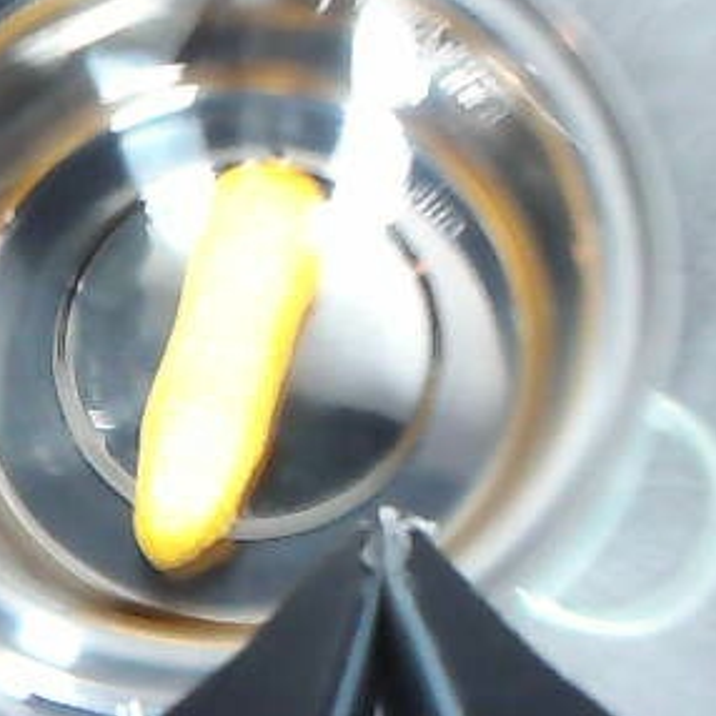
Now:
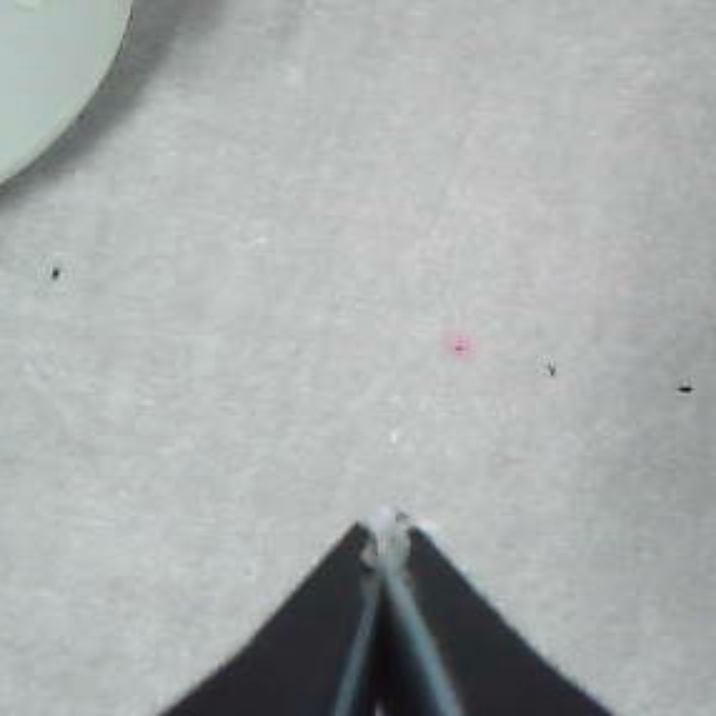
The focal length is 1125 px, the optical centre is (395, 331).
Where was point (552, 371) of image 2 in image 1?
out of view
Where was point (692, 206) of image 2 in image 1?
out of view
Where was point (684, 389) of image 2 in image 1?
out of view
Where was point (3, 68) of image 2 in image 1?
hidden
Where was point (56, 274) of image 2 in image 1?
out of view
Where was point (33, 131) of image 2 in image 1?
hidden
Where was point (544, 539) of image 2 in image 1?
out of view
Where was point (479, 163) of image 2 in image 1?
out of view
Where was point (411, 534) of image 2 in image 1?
on the gripper
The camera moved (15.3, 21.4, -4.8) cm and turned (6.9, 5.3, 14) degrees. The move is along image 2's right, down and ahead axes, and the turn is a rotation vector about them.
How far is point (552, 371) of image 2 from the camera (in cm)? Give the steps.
In image 1: out of view, so can't triangulate
Depth ≈ 44.3 cm
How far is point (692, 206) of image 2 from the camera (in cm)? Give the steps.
In image 1: out of view, so can't triangulate
Depth ≈ 47.5 cm
